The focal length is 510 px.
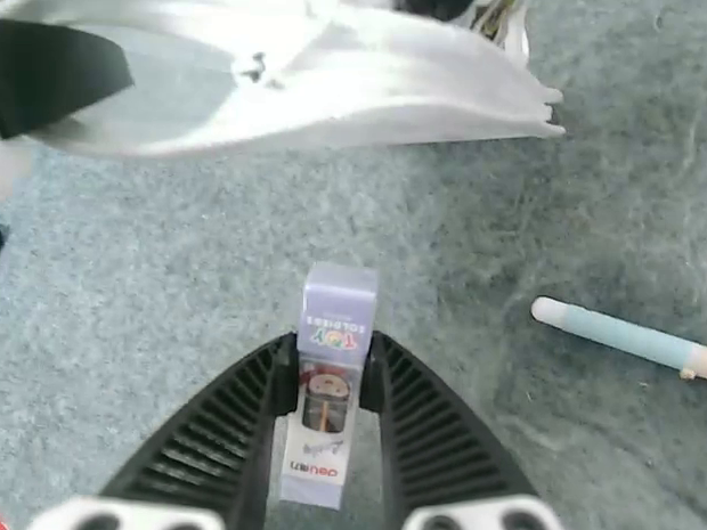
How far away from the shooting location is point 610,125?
25.0 centimetres

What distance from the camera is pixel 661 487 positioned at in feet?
0.647

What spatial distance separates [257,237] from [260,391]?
0.753 feet

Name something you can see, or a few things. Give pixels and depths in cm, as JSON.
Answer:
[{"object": "small box", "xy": [338, 302], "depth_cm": 12.1}]

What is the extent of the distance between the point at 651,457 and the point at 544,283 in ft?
0.273

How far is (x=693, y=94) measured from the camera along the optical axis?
9.38 inches

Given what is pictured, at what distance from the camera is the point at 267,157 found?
34.9 cm

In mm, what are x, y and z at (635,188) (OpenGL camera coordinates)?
(130, 35, -235)

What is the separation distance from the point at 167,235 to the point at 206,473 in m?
0.311

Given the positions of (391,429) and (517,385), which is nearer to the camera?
(391,429)

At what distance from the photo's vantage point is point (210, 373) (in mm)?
315

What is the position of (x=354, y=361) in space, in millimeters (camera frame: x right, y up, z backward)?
(0, -24, -126)

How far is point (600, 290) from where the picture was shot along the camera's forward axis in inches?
9.01

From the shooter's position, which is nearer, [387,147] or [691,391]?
[691,391]

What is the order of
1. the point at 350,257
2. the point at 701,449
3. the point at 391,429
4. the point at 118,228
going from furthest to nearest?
the point at 118,228, the point at 350,257, the point at 701,449, the point at 391,429

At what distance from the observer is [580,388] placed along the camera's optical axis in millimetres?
221

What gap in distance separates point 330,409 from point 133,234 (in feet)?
1.013

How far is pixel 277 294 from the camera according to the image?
31.0 centimetres
